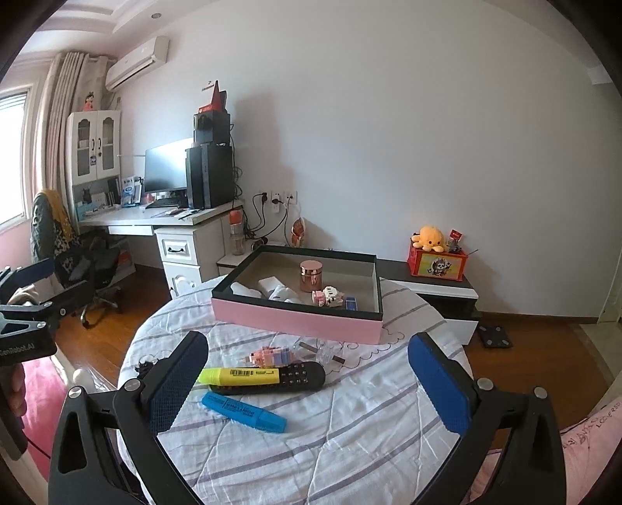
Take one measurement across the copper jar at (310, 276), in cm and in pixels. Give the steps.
Physical size ~ 6.4 cm
Edges: (310, 292), (311, 260)
Size in the image = sqrt((311 - 310)**2 + (292 - 260)**2) = 32 px
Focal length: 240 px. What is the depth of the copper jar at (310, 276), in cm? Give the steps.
Distance = focal length * physical size / size in the image = 240 * 6.4 / 32 = 48.0 cm
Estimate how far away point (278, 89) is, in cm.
118.0
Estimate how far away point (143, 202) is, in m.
1.662
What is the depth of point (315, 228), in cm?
147.7
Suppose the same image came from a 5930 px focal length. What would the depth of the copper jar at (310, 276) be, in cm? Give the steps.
Distance = focal length * physical size / size in the image = 5930 * 6.4 / 32 = 1186.0 cm
